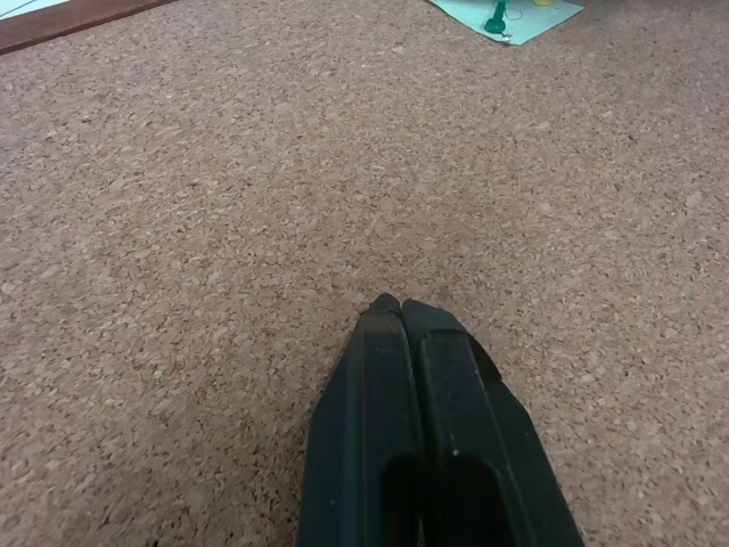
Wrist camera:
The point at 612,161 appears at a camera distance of 139 mm.
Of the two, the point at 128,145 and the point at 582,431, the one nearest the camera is the point at 582,431.
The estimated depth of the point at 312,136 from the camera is 138 mm.
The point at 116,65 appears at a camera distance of 152 mm.
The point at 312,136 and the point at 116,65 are 76 mm apart.
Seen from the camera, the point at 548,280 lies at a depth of 114 mm.
